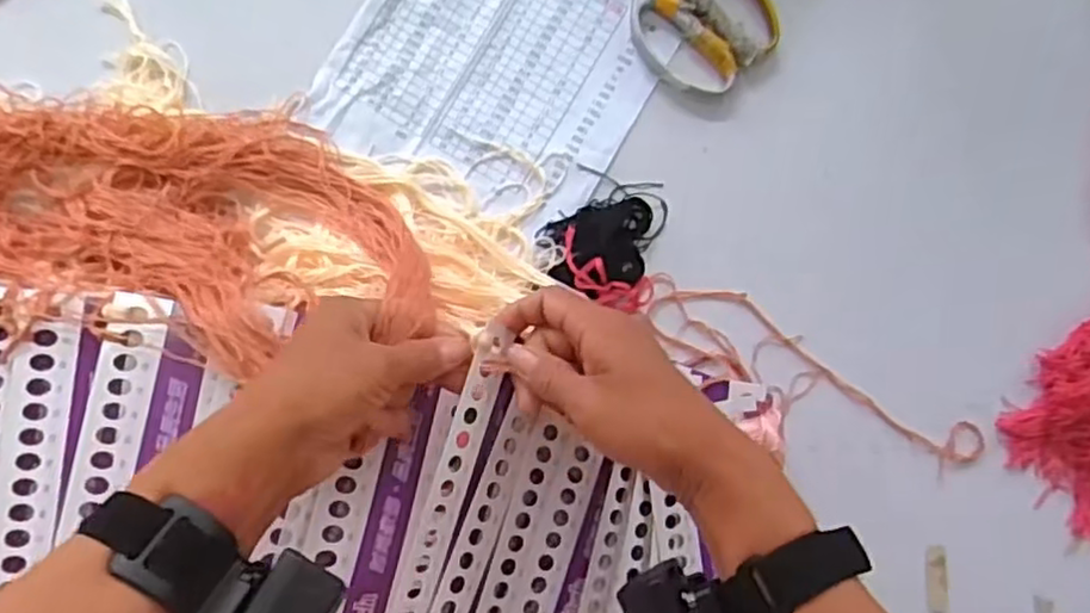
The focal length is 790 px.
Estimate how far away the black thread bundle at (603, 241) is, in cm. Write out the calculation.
Opposite edges: (538, 232), (646, 232)
True size ≈ 7.4 cm
Size in pixels = 646 - 538 = 108 px
Depth = focal length · true size / size in pixels = 790 · 7.4 / 108 = 54.1 cm
